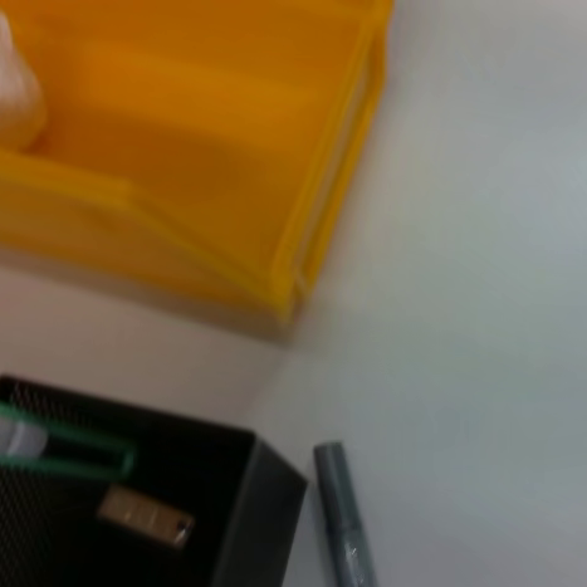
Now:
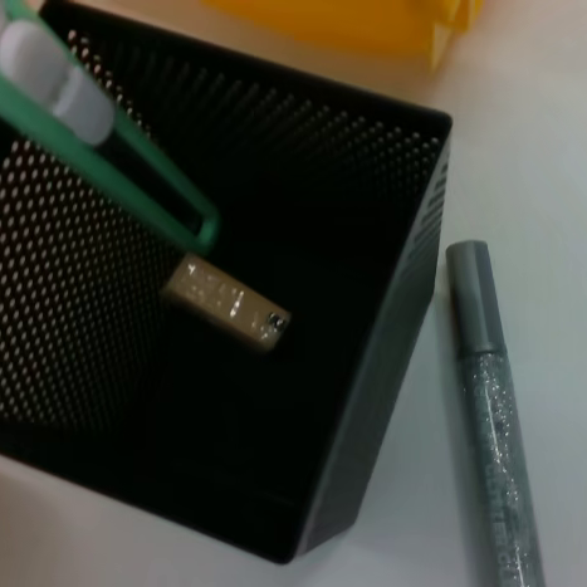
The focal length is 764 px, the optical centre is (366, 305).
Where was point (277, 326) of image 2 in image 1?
[185, 528]
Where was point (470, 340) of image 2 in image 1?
[334, 520]
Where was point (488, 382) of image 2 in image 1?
[349, 554]
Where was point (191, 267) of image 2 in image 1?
[116, 494]
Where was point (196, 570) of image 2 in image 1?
out of view
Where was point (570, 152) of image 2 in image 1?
[400, 362]
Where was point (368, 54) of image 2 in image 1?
[245, 304]
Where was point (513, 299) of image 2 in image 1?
[367, 481]
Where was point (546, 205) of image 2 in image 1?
[386, 405]
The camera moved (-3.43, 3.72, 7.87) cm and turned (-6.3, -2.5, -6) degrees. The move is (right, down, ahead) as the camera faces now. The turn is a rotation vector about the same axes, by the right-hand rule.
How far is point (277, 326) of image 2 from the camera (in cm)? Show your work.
Match in image 1: (185, 528)
Lens distortion: small
Corrected for the turn = (185, 528) rotated by (6.3, 2.5, 6) degrees = (207, 420)
Disparity in y = 420 - 326 = 94 px
Pixels from centre = 420 - 305 = 115 px
Depth = (focal length · move down - pixels from centre · move ahead) / disparity = (764 · 3.72 - 115 · 7.87) / 94 = (2842.08 - 905.05) / 94 = 1937.03 / 94 = 20.6 cm
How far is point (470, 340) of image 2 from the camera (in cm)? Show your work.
Match in image 1: (334, 520)
Lens distortion: small
Corrected for the turn = (334, 520) rotated by (6.3, 2.5, 6) degrees = (350, 429)
Disparity in x = 350 - 470 = -120 px
Pixels from centre = 350 - 366 = -16 px
Depth = (focal length · move right - pixels from centre · move ahead) / disparity = (764 · (-3.43) - (-16) · 7.87) / (-120) = (-2620.52 - (-125.92)) / (-120) = -2494.6 / (-120) = 20.8 cm
